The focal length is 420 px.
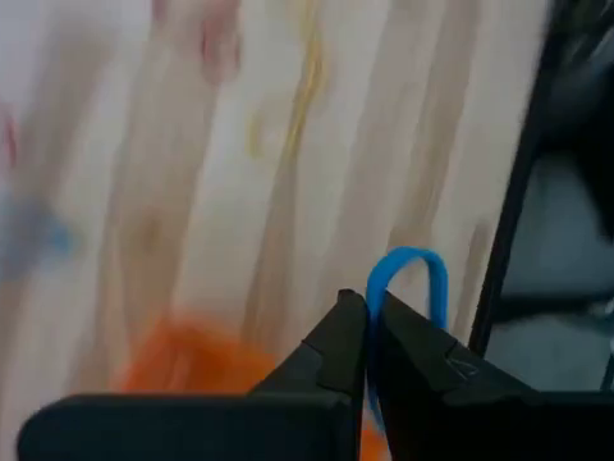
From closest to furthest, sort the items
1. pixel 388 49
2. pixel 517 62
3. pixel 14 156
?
pixel 14 156 → pixel 388 49 → pixel 517 62

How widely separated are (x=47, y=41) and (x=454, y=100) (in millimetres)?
248

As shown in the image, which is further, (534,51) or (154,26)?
(534,51)

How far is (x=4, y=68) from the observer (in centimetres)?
20.3

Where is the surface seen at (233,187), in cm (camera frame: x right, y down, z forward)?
(-4.3, -2.5, 24.8)

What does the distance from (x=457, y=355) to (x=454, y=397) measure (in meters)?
0.014

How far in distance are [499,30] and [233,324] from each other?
0.283 meters

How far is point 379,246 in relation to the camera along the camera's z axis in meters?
0.288

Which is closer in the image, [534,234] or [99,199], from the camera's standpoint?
[99,199]

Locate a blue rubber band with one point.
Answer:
[409,277]

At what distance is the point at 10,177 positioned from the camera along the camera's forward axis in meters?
0.209

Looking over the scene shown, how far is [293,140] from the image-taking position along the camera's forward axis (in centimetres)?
25.7

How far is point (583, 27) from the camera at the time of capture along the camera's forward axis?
313 millimetres

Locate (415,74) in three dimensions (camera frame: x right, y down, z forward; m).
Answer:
(0.074, -0.106, 0.280)

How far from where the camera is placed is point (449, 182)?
30.1 cm

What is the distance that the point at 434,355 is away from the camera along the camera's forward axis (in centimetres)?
6.8

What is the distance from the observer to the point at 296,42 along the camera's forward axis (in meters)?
0.250

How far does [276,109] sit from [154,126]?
0.230ft
